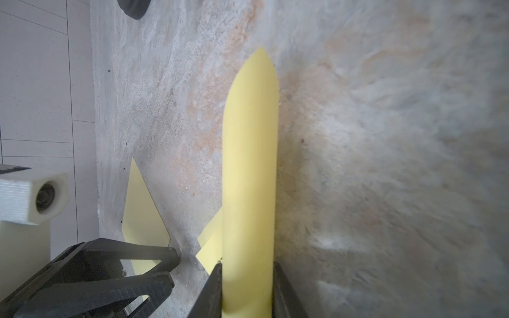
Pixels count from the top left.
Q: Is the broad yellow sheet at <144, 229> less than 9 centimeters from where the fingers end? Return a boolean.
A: False
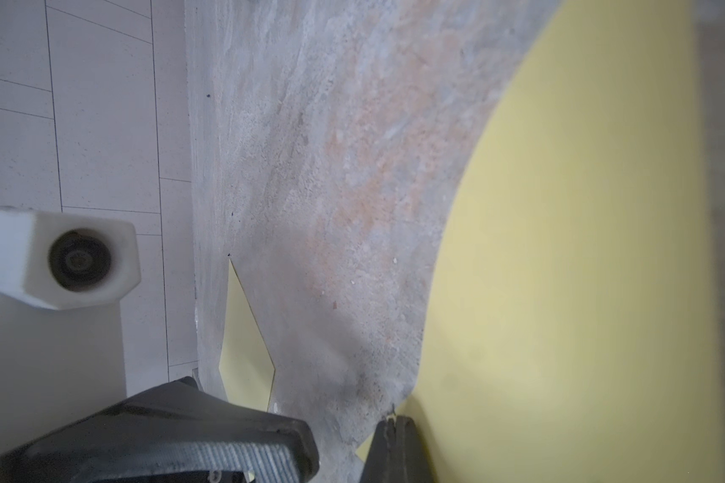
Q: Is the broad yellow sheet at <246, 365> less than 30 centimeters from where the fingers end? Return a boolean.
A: True
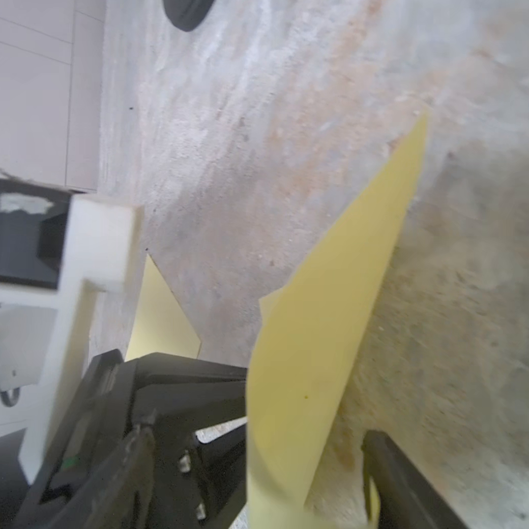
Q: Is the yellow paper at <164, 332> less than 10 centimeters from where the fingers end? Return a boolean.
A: False
